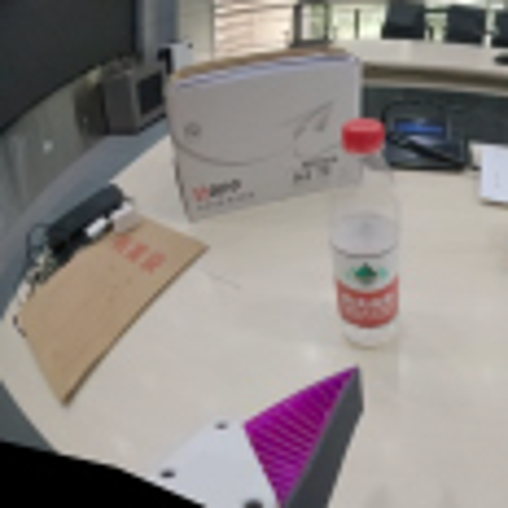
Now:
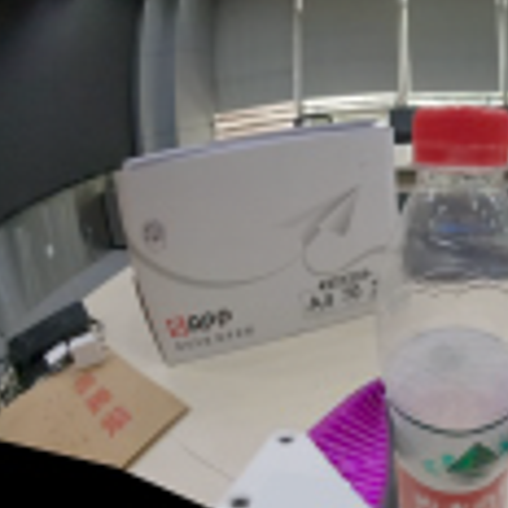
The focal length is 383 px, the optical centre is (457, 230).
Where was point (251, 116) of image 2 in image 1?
[251, 1]
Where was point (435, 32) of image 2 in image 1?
out of view
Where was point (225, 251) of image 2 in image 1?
[241, 141]
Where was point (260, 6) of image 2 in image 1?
out of view
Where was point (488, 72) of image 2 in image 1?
out of view
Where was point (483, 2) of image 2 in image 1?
out of view
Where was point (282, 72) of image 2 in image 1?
out of view
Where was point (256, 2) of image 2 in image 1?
out of view
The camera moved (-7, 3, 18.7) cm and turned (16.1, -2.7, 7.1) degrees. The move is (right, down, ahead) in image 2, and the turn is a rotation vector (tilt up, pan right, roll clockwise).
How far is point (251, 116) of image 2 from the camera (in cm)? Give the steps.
Same point in image 1: (251, 1)
Lens distortion: too large to triangulate
Depth ≈ 442.6 cm
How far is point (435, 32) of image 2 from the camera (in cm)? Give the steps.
Same point in image 1: out of view, so can't triangulate
Depth ≈ 469.2 cm
